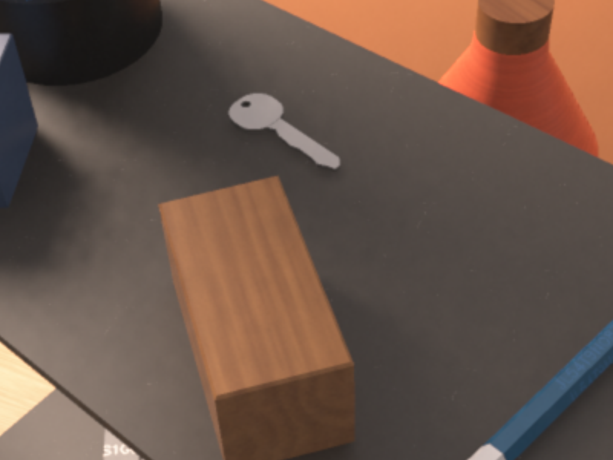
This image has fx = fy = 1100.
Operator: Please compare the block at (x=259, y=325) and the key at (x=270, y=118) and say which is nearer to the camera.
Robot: block
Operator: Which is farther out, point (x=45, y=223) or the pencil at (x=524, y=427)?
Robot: point (x=45, y=223)
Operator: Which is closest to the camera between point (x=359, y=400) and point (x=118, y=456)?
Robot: point (x=359, y=400)
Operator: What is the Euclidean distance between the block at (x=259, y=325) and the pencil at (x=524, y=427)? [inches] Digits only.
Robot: 3.2
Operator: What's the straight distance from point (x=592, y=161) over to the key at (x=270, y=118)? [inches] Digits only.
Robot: 4.6
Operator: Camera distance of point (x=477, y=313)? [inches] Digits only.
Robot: 14.0
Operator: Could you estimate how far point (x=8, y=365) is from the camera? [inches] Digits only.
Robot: 28.6
